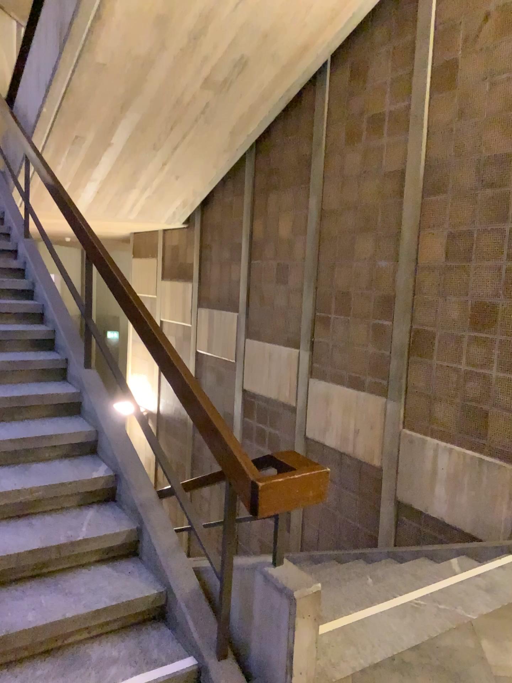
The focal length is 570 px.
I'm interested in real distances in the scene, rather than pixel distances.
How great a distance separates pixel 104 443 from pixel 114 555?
679mm

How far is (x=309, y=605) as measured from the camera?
7.02ft

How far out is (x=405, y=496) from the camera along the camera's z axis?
180 inches

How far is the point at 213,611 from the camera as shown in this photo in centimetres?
224

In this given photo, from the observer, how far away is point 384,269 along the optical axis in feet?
15.7

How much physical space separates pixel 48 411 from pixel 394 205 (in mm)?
3103

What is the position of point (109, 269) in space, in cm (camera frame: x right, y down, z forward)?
(-81, -36, 315)

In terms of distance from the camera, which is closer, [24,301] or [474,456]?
[474,456]

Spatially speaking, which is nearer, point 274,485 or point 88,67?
point 274,485

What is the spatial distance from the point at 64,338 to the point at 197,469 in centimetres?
152

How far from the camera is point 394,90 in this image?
4633 millimetres

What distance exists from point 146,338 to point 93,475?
78 centimetres

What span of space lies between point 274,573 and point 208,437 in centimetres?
63

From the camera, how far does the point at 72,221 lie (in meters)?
3.60

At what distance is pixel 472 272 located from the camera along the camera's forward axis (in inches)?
160

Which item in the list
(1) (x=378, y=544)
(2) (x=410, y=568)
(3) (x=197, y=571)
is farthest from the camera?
(1) (x=378, y=544)

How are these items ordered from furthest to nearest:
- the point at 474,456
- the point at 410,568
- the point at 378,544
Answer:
the point at 378,544 → the point at 474,456 → the point at 410,568

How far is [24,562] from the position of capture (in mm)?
2445

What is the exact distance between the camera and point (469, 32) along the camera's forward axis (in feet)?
13.3

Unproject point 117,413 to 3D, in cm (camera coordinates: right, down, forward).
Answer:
(-74, 43, 305)

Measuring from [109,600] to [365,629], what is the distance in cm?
122

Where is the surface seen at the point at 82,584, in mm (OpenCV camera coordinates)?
(-742, 1077, 2441)

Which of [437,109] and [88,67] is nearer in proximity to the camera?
[437,109]
